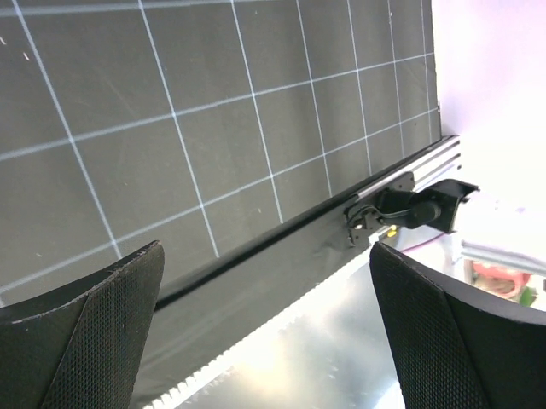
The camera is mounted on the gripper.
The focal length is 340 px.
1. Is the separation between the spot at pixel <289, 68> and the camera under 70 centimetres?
yes
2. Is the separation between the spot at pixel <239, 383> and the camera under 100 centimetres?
yes
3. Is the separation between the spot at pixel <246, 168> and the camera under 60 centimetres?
yes
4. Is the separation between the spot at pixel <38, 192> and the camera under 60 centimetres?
yes
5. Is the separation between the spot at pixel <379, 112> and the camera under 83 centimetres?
yes
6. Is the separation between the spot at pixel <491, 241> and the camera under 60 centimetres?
no
